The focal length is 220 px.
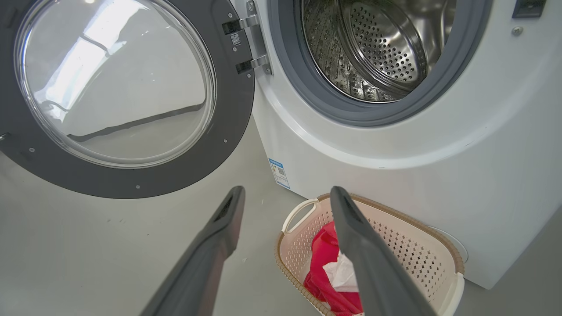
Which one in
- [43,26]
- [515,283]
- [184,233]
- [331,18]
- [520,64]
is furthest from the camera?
[184,233]

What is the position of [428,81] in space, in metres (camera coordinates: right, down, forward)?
(0.192, -0.099, 0.273)

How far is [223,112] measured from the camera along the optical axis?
1.490 feet

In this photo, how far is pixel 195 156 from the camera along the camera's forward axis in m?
0.467

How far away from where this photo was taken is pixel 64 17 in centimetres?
28.8

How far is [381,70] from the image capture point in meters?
0.628

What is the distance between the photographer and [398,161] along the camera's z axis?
0.365 m

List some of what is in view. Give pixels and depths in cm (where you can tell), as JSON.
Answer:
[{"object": "washing machine door", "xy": [119, 87], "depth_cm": 36.7}, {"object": "white washing machine", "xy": [417, 140], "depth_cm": 32.9}, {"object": "bare steel drum", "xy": [373, 43], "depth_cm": 60.0}, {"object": "cream basket", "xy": [394, 245]}]

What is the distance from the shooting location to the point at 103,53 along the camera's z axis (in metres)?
0.335

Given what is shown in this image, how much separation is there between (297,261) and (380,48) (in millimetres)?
602

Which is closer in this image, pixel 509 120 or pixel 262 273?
pixel 509 120

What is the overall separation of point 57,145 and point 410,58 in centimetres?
80.8

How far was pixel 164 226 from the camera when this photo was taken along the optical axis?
74.0 cm

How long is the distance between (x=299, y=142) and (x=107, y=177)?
0.400 metres

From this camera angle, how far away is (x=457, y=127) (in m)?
0.277

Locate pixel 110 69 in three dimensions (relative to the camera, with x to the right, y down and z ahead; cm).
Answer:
(-28.1, -14.8, 35.0)

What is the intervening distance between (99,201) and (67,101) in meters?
0.837

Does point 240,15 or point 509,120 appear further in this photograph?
point 240,15
